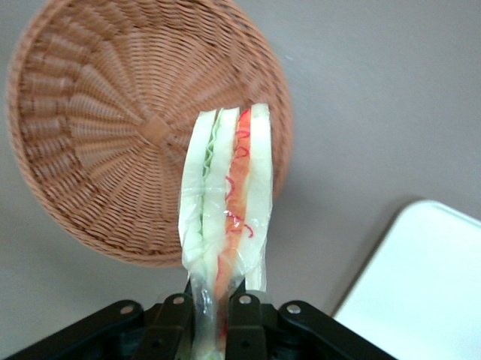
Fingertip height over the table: 19.3 cm
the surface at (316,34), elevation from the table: 0.0 cm
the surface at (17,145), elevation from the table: 5.2 cm
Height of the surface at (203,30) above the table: 2.6 cm
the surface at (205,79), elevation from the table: 1.6 cm
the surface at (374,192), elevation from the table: 0.0 cm
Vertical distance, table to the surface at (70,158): 1.7 cm
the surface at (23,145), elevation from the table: 5.2 cm
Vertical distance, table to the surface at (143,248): 4.5 cm
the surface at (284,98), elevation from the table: 5.9 cm
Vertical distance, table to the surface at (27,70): 5.0 cm
